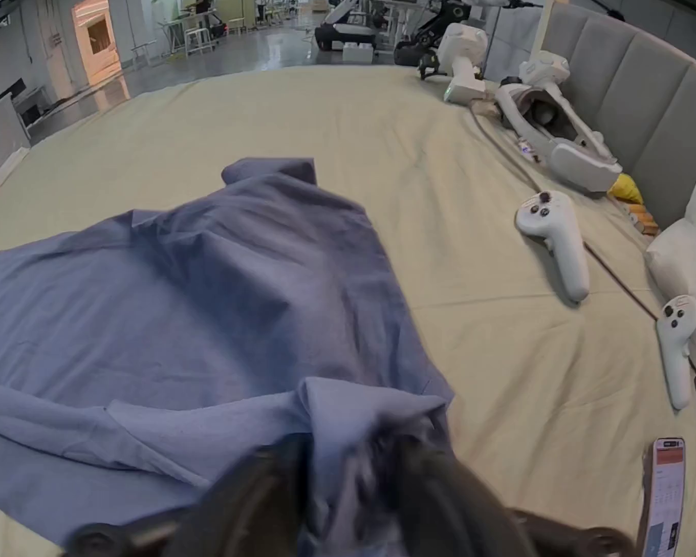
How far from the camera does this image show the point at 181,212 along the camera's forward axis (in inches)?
8.00

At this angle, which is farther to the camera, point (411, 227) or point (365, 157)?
point (365, 157)

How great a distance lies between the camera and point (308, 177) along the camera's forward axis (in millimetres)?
246

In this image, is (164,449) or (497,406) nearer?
(164,449)

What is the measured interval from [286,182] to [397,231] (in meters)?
0.109

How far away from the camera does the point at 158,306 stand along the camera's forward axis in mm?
206

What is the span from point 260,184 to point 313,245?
6.6 cm

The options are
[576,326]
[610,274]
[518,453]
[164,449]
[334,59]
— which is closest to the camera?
[164,449]

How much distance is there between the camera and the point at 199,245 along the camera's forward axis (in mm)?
194

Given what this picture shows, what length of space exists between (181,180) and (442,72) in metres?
0.641

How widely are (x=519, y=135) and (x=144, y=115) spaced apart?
76.3 cm

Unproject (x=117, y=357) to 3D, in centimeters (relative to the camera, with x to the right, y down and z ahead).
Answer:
(-18.3, 5.6, 17.7)

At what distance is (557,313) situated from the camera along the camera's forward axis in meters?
0.222

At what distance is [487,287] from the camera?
0.764 ft

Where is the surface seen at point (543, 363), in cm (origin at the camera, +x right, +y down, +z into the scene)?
(15.8, 6.5, 19.2)

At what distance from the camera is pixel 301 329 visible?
163 mm

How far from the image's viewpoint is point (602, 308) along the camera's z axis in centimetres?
22.8

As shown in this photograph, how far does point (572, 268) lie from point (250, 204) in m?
0.295

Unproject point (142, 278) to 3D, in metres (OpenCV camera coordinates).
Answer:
(-0.186, -0.005, 0.221)

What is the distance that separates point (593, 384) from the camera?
0.590 ft

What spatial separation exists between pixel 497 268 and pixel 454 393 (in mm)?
131

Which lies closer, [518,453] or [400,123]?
[518,453]

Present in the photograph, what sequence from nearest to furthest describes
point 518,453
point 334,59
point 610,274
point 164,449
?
1. point 164,449
2. point 518,453
3. point 610,274
4. point 334,59
